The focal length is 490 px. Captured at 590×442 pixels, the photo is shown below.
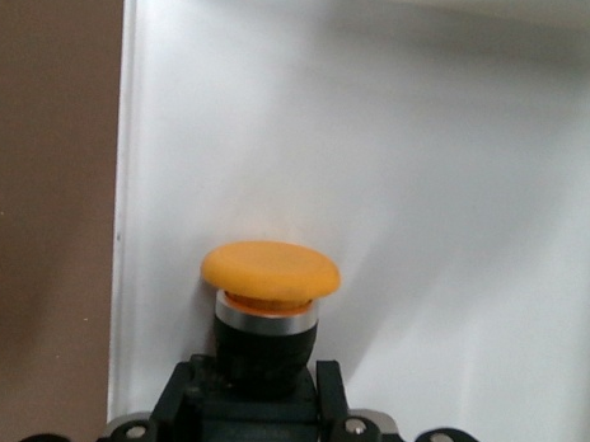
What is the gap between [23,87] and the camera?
32.2 centimetres

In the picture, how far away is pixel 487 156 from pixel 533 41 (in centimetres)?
4.2

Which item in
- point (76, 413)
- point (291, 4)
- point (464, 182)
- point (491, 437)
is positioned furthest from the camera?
point (76, 413)

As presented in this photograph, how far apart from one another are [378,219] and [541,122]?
67 millimetres

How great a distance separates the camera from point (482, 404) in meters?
0.190

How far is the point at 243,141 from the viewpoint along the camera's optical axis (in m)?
0.156

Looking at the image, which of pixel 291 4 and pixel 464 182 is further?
pixel 464 182

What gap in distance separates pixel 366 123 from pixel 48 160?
260 millimetres

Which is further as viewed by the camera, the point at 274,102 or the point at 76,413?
the point at 76,413

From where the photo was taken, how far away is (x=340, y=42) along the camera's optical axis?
154 millimetres

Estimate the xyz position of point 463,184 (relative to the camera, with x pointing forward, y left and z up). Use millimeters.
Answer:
(171, -58, 13)

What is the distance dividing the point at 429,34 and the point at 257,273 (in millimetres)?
96

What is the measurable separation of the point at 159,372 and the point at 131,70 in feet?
0.324

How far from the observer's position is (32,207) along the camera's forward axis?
338 mm

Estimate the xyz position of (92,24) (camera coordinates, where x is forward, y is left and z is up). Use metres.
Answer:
(0.323, 0.136, 0.132)

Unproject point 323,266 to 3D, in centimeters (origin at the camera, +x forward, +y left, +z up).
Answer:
(14.0, -0.8, -1.3)

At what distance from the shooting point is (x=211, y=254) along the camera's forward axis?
140mm

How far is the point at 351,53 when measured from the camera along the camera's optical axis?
155 mm

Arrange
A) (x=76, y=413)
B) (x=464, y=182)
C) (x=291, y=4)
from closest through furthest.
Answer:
(x=291, y=4), (x=464, y=182), (x=76, y=413)

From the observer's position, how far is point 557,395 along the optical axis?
0.195m

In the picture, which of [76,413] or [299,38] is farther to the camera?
[76,413]

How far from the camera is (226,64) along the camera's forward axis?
151mm

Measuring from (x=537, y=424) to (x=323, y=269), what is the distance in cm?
12.5
